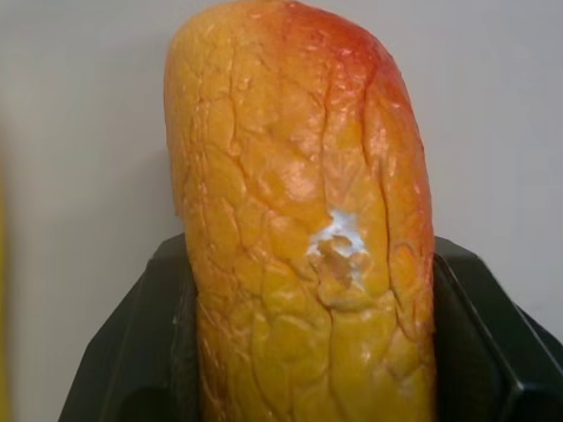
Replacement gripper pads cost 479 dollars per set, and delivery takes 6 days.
At what distance from the camera does point x=444, y=251 appear? (in cm) Answer in JSON.
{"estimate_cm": 7.4}

Is the mango @ x=306, y=255 at less than 8.1 centimeters from the camera? Answer in JSON.
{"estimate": true}

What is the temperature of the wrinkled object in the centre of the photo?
The photo cannot show this.

What depth would a depth sensor at the camera report for point x=335, y=118? (in cm) Answer in JSON.
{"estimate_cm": 6.7}

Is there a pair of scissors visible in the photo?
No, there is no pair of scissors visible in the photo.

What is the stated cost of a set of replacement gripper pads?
479 dollars

How far is the mango @ x=306, y=255 away from point x=335, y=118? (in cm) Answer in JSON.
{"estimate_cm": 2.0}

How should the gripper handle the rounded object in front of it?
Grip it gently and evenly.

